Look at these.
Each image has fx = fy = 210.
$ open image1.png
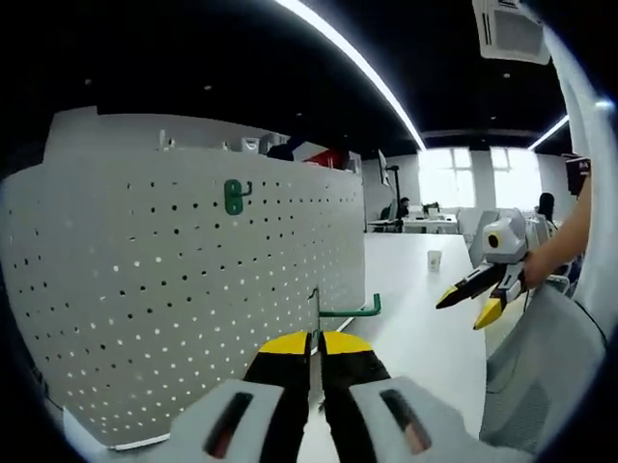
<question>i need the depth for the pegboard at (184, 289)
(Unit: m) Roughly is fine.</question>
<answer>Approximately 0.2 m.</answer>
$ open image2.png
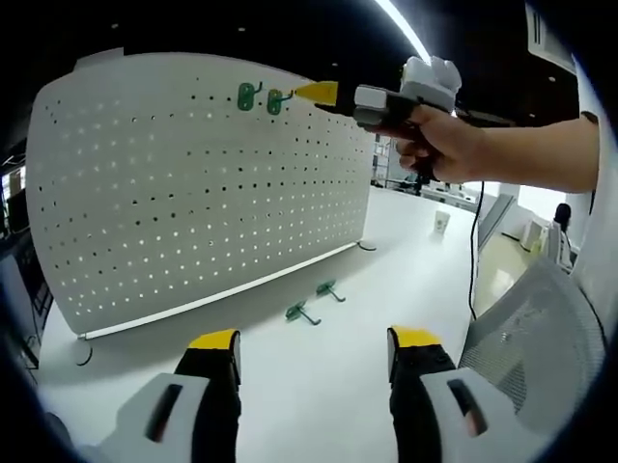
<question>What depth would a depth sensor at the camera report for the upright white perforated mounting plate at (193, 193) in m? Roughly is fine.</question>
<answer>Approximately 0.2 m.</answer>
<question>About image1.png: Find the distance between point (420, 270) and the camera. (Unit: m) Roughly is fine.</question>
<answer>Approximately 0.8 m.</answer>
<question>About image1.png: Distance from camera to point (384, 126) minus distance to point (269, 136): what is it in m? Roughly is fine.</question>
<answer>Approximately 1.1 m.</answer>
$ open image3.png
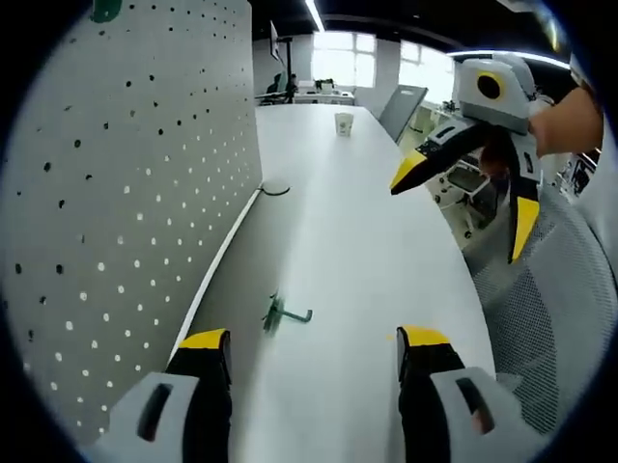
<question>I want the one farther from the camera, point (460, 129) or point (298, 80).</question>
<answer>Point (298, 80).</answer>
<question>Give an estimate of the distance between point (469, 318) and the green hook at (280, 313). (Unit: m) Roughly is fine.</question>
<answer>Approximately 0.2 m.</answer>
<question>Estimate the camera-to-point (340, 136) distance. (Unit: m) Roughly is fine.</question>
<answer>Approximately 0.7 m.</answer>
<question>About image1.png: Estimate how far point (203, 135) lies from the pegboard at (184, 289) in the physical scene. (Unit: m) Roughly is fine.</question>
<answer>Approximately 3.0 m.</answer>
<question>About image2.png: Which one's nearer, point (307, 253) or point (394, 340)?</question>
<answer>Point (394, 340).</answer>
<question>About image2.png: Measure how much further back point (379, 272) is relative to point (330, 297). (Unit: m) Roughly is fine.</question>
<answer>Approximately 0.1 m.</answer>
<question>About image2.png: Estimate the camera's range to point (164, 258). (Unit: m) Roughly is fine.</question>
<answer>Approximately 0.2 m.</answer>
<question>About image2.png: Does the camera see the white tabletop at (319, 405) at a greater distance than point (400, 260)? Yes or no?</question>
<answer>No.</answer>
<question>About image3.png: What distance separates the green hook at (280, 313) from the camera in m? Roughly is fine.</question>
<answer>Approximately 0.2 m.</answer>
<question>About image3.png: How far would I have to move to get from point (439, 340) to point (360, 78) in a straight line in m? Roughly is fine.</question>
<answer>Approximately 5.8 m.</answer>
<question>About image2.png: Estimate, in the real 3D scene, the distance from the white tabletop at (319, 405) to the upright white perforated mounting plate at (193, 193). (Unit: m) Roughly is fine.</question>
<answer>Approximately 0.3 m.</answer>
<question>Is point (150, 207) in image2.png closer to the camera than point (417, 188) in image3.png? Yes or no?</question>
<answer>Yes.</answer>
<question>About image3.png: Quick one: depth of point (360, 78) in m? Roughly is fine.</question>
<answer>Approximately 4.0 m.</answer>
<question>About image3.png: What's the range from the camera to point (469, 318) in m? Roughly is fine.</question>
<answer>Approximately 0.2 m.</answer>
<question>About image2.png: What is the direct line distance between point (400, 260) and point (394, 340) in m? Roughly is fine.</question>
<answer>Approximately 0.4 m.</answer>
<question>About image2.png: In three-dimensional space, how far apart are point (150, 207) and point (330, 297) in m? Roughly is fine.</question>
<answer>Approximately 0.3 m.</answer>
